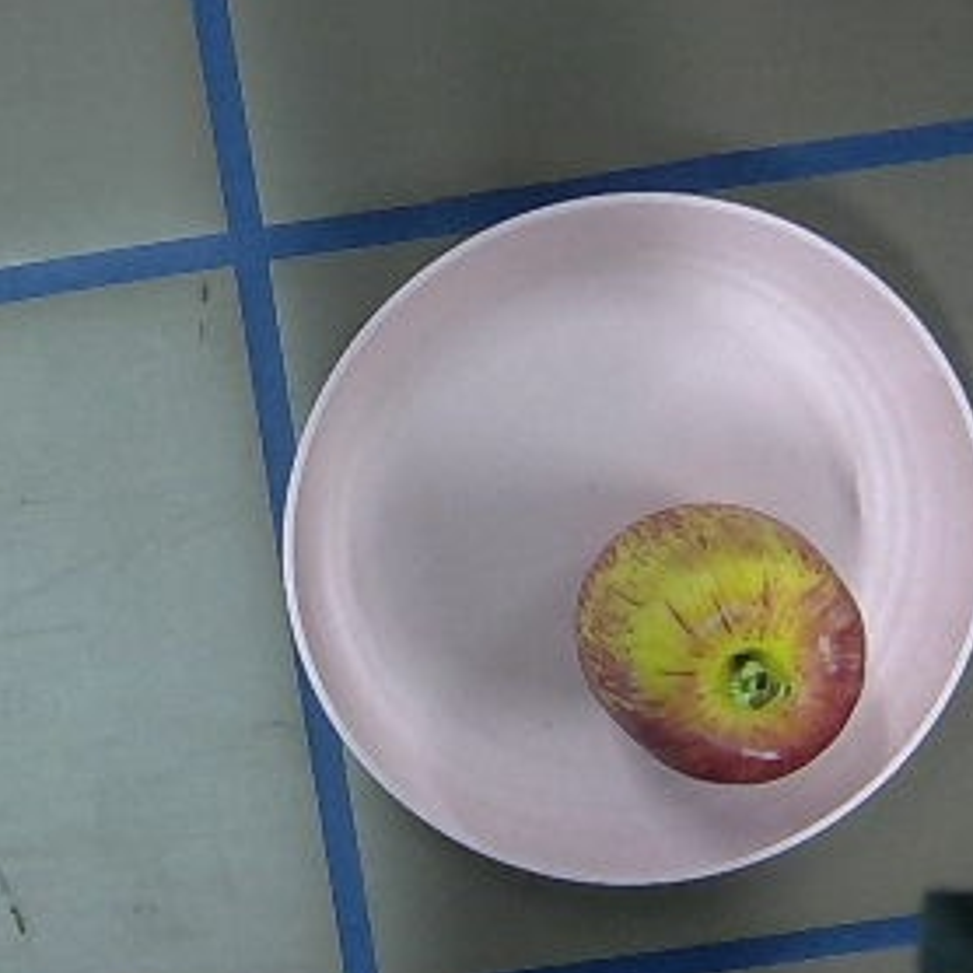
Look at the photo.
Claim one: the apple at (719, 631) is longer than the bowl at (603, 362). Claim two: the apple at (719, 631) is shorter than the bowl at (603, 362). Which one can be rejected, claim one or claim two?
[a] claim one
[b] claim two
[a] claim one
Which is less likely to get stuck when fed through a small hole, the apple at (719, 631) or the bowl at (603, 362)?
[a] the bowl
[b] the apple
[b] the apple
